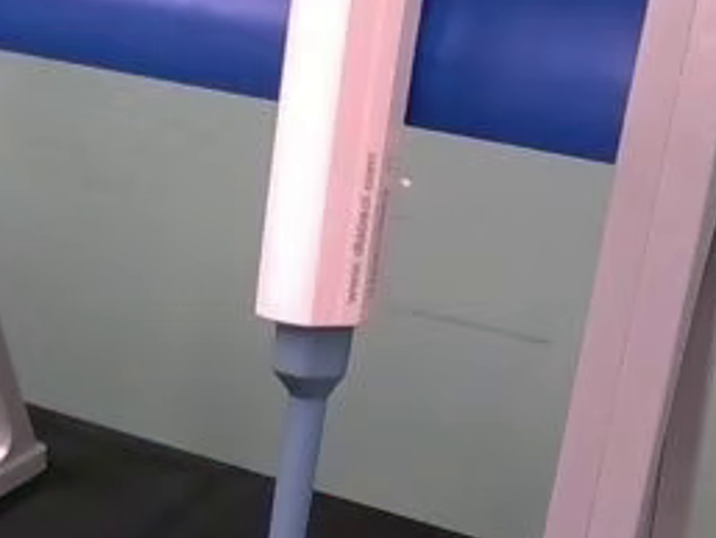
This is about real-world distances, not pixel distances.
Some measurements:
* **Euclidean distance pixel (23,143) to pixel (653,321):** 0.716 m
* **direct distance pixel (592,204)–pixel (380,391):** 0.216 m
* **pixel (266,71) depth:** 0.276 m
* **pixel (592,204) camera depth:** 0.660 m
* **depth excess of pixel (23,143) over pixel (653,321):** 0.637 m
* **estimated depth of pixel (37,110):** 0.851 m
